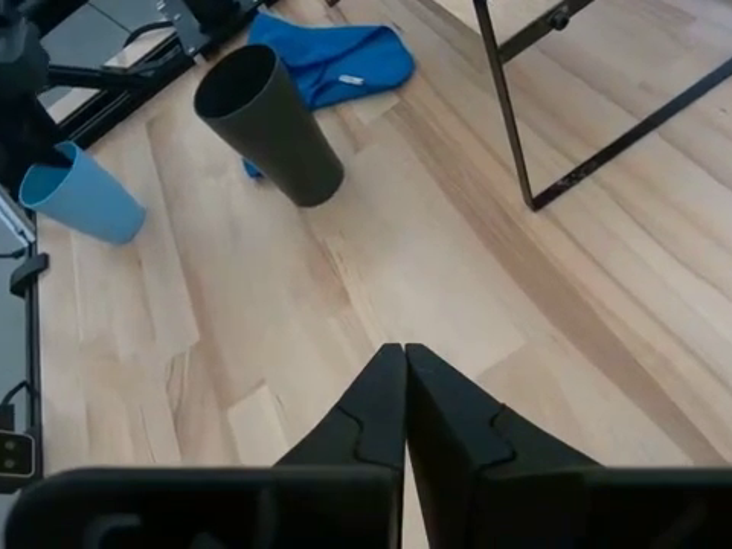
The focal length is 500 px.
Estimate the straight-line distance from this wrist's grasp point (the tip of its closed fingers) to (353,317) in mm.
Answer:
285

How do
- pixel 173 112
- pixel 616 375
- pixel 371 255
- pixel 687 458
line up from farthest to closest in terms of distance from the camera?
1. pixel 173 112
2. pixel 371 255
3. pixel 616 375
4. pixel 687 458

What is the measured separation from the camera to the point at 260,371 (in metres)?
0.41

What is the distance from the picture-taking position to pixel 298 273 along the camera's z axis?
43.6cm

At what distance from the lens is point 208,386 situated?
0.42 meters

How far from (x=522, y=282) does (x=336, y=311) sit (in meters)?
0.15

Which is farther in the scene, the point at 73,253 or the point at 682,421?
the point at 73,253

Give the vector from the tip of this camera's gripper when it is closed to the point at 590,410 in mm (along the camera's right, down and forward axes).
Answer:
(124, 62, 187)

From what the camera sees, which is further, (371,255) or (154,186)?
(154,186)

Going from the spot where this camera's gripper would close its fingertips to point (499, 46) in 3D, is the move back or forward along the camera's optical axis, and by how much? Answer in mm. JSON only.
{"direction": "forward", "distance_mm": 149}

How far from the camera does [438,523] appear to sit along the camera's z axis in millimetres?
78

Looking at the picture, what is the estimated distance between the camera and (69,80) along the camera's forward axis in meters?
0.64

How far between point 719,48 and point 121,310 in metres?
0.57

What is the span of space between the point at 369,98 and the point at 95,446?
1.371ft

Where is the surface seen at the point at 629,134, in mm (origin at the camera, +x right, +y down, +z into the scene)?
(195, -103, 366)

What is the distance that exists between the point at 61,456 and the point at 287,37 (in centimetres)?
49.0

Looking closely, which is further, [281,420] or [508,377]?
[281,420]

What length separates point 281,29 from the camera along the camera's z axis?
0.57 metres

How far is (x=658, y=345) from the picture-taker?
0.974ft

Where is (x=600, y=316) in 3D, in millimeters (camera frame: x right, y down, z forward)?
(151, 27, 318)

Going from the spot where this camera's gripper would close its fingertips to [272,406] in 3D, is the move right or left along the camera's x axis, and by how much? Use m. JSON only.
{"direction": "left", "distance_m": 0.084}

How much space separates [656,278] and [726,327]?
4.7cm

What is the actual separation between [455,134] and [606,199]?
142mm

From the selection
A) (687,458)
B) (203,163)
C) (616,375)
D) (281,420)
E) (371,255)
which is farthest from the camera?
(203,163)

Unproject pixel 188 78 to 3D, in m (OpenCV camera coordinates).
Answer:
(-0.240, -0.264, 0.670)

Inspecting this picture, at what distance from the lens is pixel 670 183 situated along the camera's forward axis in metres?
0.34

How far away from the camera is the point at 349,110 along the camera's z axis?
50.6 centimetres
